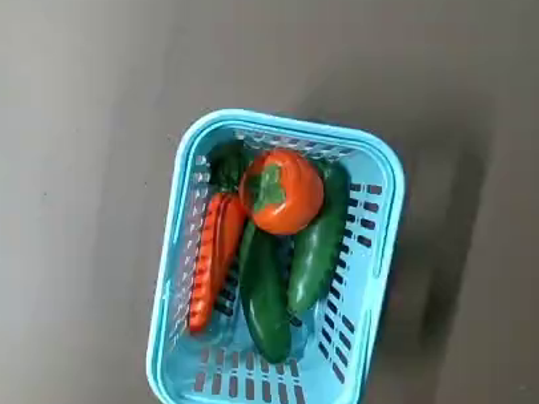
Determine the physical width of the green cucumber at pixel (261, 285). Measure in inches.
2.0
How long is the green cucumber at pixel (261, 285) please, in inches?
6.1
